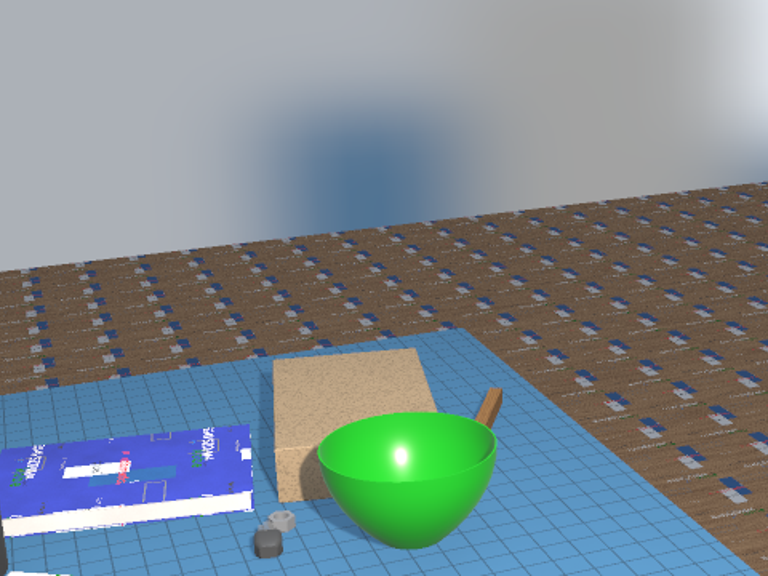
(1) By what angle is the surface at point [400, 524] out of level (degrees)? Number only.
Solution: 60
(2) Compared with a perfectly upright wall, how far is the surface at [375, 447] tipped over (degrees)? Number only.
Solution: 19
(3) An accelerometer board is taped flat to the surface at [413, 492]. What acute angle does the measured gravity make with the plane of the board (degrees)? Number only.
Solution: 7
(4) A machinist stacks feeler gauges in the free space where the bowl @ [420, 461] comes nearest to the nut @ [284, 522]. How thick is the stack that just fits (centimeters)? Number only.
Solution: 4
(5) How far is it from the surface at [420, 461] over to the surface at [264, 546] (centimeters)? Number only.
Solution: 13
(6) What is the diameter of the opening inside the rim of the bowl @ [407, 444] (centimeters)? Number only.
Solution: 11
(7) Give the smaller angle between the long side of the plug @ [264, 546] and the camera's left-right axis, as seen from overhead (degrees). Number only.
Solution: 84
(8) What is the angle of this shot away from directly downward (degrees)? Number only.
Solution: 74
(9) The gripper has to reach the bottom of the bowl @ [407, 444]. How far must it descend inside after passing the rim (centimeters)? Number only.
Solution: 6
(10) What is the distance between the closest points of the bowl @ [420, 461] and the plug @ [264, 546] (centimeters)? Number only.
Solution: 4
